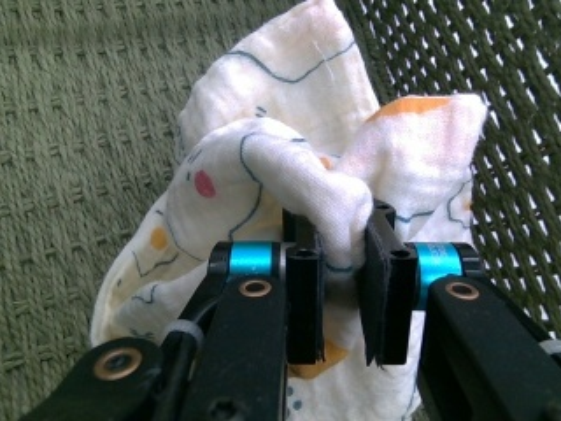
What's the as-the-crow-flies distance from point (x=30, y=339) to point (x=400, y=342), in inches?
Around 6.1 inches, point to point.

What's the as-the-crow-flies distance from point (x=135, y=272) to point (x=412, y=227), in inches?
Around 3.7 inches, point to point.

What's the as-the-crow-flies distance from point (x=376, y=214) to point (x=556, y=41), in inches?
Around 4.6 inches, point to point.

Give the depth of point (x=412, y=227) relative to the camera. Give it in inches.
Close to 4.5 inches.

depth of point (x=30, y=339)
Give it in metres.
Roughly 0.162 metres from the viewpoint.

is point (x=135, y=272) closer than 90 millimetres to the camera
no

